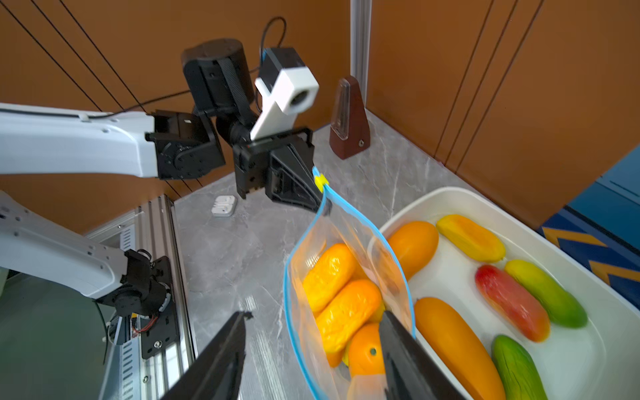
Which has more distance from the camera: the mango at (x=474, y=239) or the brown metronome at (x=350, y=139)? The brown metronome, it's more distant.
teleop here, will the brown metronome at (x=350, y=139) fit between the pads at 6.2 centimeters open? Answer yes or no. No
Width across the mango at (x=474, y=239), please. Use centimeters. That'd be about 5.8 centimeters.
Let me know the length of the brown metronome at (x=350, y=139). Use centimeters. Roughly 18.4 centimeters at its longest.
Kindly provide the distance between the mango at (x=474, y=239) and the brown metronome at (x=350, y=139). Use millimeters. Estimated: 373 millimeters.
